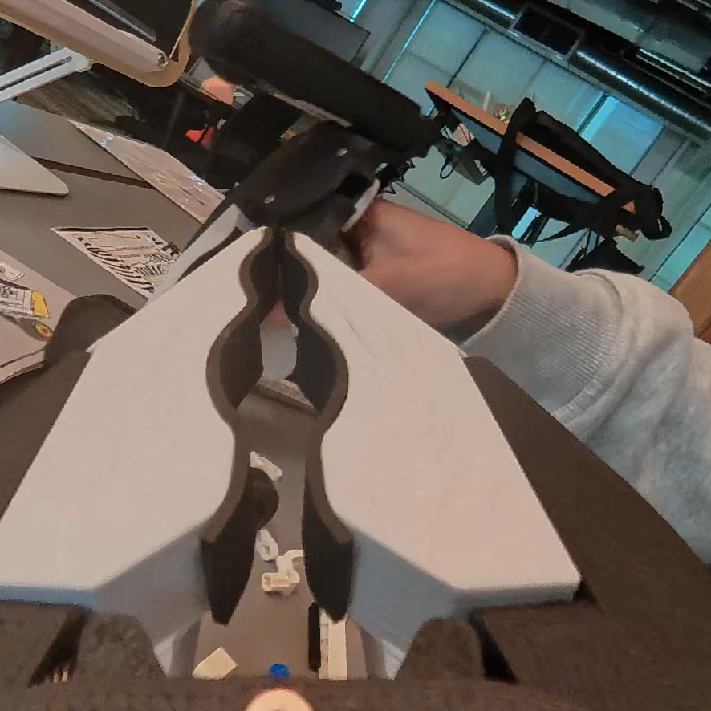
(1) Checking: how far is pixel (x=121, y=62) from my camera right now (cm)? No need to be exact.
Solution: 46 centimeters
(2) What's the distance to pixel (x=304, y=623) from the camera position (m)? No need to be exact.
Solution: 0.27 meters
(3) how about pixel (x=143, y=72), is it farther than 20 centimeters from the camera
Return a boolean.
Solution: True
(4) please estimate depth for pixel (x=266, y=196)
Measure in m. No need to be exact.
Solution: 0.31 meters
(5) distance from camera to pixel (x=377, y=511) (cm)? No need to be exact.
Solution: 7 centimeters
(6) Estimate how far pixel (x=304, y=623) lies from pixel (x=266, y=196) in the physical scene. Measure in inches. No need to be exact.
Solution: 8 inches
